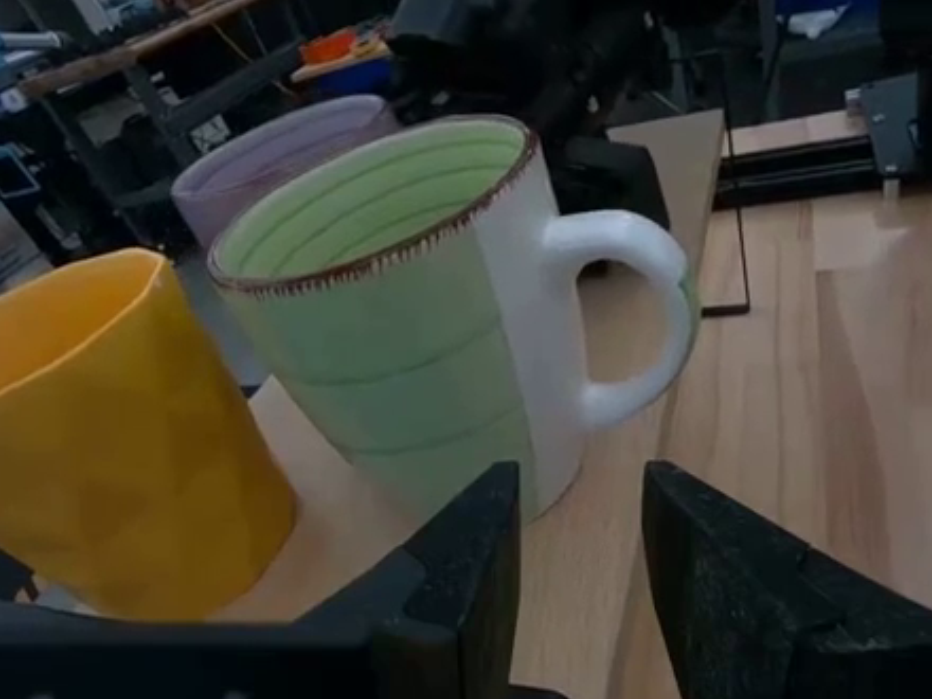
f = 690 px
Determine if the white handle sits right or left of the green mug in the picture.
Right.
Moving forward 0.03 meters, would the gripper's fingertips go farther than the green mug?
No.
